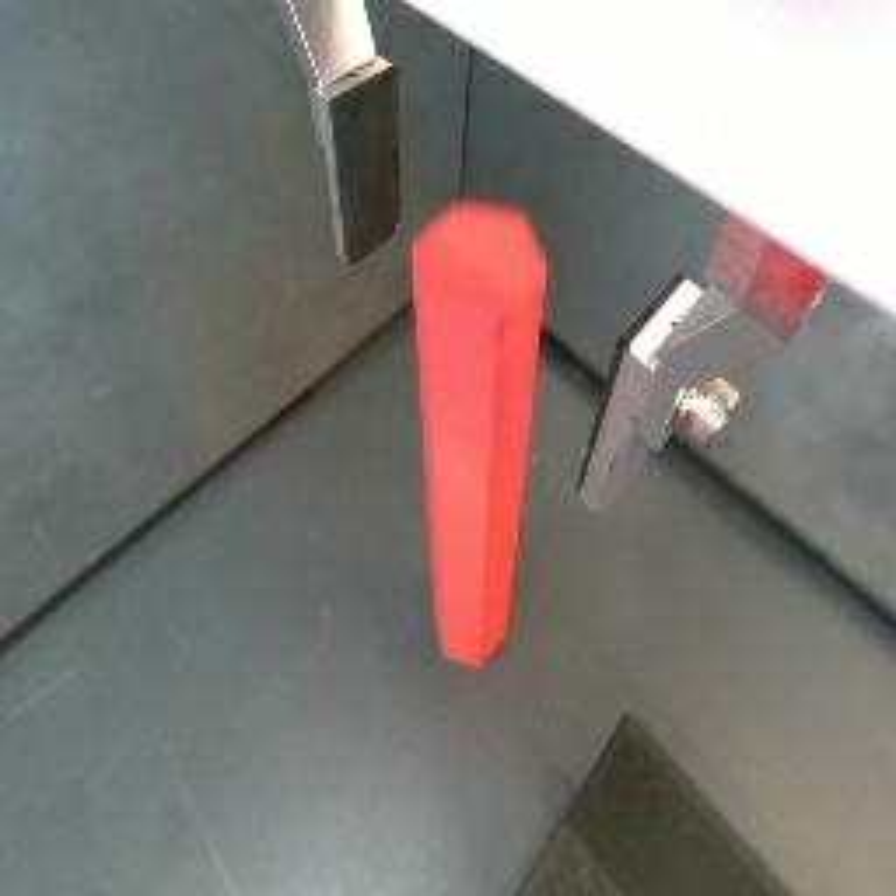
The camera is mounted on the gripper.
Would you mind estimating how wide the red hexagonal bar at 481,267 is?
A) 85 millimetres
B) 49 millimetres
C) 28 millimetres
C
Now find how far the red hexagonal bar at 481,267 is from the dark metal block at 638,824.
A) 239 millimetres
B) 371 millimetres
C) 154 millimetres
C
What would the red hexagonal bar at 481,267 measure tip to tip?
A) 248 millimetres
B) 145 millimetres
B
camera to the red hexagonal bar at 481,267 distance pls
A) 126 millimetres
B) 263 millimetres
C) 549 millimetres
A
